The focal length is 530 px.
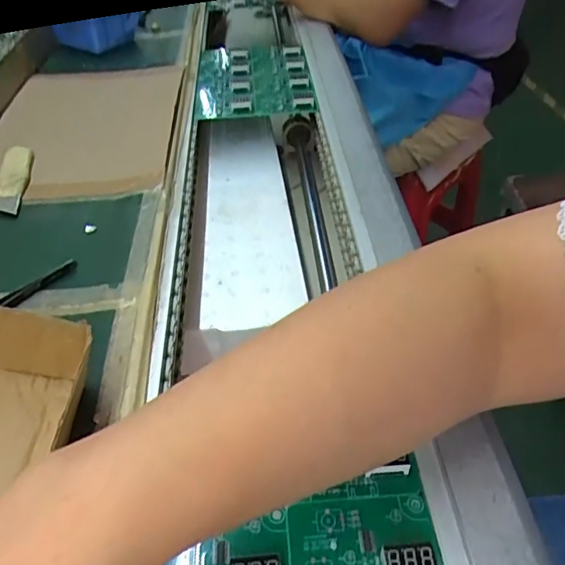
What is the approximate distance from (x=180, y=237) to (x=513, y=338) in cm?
28.4

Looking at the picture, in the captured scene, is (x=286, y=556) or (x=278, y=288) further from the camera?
(x=278, y=288)

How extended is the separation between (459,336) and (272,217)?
1.109 ft

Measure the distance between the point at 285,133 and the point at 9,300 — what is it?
48.2cm

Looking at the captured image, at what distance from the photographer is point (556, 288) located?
212 mm

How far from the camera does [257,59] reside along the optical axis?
29.54 inches

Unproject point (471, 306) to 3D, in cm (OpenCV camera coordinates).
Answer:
(8.0, 1.0, 22.2)

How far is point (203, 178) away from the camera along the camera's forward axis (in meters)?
0.585

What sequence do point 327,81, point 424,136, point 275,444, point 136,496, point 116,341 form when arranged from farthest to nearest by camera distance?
1. point 424,136
2. point 327,81
3. point 116,341
4. point 275,444
5. point 136,496

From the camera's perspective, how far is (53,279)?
380 millimetres

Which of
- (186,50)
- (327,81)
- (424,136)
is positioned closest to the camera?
(327,81)

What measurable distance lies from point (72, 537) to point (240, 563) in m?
0.117

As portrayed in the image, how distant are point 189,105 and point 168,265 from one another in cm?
29.0

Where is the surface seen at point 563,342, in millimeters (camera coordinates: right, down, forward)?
(115, 25, 216)

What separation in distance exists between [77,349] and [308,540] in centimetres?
15.8

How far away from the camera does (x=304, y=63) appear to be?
2.405ft

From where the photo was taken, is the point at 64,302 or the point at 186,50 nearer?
the point at 64,302

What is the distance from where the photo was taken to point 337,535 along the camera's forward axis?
25.2 centimetres

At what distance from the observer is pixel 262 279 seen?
462mm

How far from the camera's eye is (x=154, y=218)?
430mm

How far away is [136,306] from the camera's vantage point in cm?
35.3

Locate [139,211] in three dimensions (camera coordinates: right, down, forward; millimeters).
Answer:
(-121, -60, 443)
